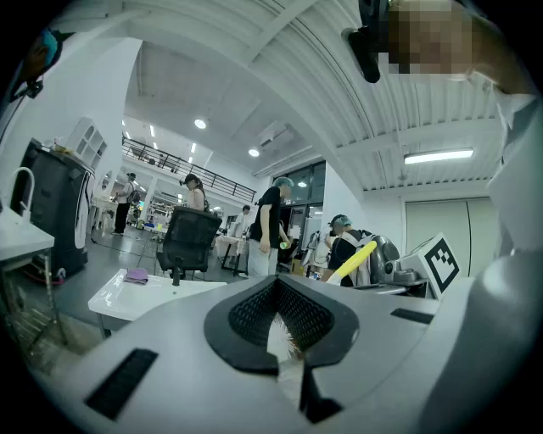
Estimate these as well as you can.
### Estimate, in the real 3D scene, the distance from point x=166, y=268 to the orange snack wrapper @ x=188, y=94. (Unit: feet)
I don't see any orange snack wrapper in this image.

### Which is the closer of the two, the black office chair or point x=157, y=166?
the black office chair

### Looking at this photo, what's the depth of point x=318, y=181? (Unit: feet)
16.2 ft

### What's the spatial distance between point x=179, y=251 and point x=194, y=226? (Unit: feet)
0.9 ft

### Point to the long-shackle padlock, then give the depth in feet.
I can't spot any long-shackle padlock.

